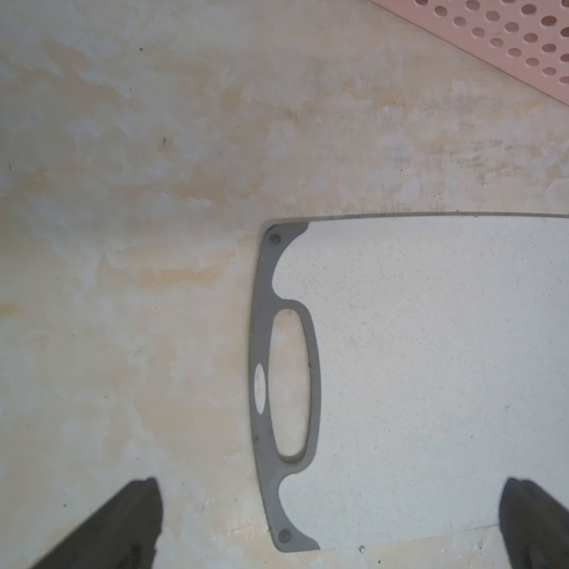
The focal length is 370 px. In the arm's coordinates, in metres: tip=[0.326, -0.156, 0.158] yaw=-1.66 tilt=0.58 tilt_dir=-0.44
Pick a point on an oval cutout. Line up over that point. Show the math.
Oval cutout: pixel (287, 366)
Spot straight below the gripper: (266, 373)
Gap right in the picture ≈ 0.014 m
Gap up in the picture ≈ 0.003 m
Picture right, in the arm's axes = (cos(yaw), sin(yaw)) = (cos(-1.66), sin(-1.66)) = (-0.089, -0.996)
Picture up, in the arm's axes = (-sin(yaw), cos(yaw)) = (0.996, -0.089)
Move = gap right × picture right + gap up × picture up = 0.014 × (-0.089, -0.996) + 0.003 × (0.996, -0.089) = (0.002, -0.014) m
Target = tip + move = (0.326, -0.156) + (0.002, -0.014) = (0.328, -0.170) m
Length of the move = √(0.002² + (-0.014)²) = 0.014 m
Lined up before moving (within 0.02 m)? 0.014 < 0.02, so yes
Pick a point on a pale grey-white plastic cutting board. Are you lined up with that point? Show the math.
Pale grey-white plastic cutting board: pixel (494, 333)
Spot straight below the gripper: (266, 373)
Gap right in the picture ≈ 0.164 m
Gap up in the picture ≈ 0.020 m
Picture right, in the arm's axes = (cos(yaw), sin(yaw)) = (cos(-1.66), sin(-1.66)) = (-0.089, -0.996)
Picture up, in the arm's axes = (-sin(yaw), cos(yaw)) = (0.996, -0.089)
Move = gap right × picture right + gap up × picture up = 0.164 × (-0.089, -0.996) + 0.020 × (0.996, -0.089) = (0.005, -0.165) m
Target = tip + move = (0.326, -0.156) + (0.005, -0.165) = (0.331, -0.321) m
Length of the move = √(0.005² + (-0.165)²) = 0.165 m
Lined up (within 0.02 m)? 0.165 ≥ 0.02, so no
